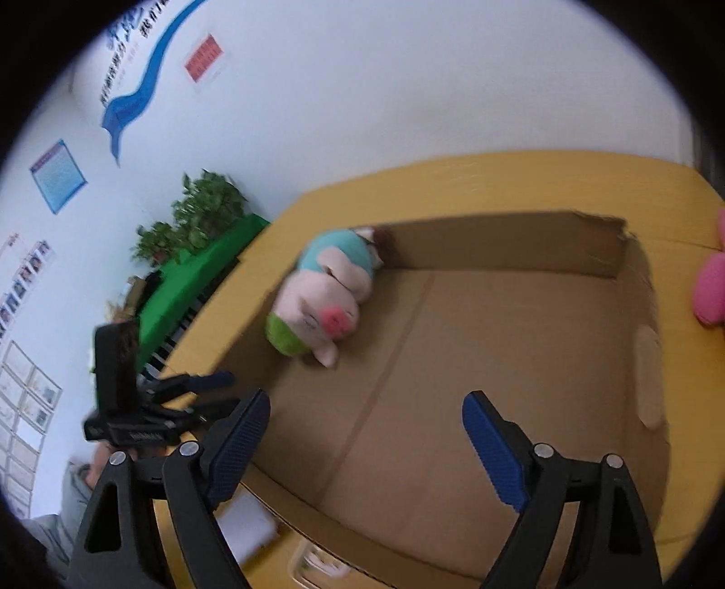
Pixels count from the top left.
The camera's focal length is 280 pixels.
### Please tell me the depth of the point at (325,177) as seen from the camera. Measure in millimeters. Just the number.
906

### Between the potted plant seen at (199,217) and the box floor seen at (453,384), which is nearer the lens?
box floor

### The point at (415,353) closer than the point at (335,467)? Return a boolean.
false

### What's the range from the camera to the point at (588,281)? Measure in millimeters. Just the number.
246

